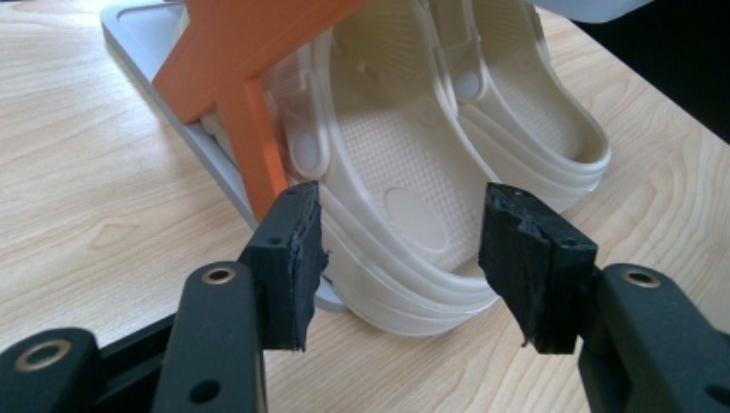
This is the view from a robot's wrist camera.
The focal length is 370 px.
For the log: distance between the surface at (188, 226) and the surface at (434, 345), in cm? 14.1 centimetres
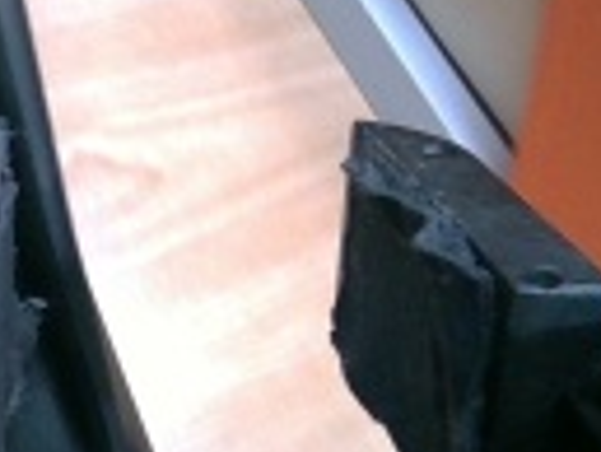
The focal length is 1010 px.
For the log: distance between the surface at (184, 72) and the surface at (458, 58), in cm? 4.7 centimetres
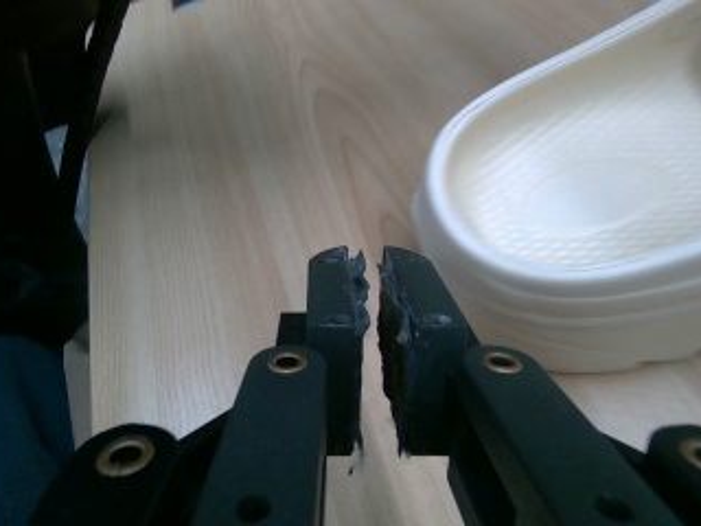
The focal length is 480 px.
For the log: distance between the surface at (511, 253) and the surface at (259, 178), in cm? 11.3 centimetres
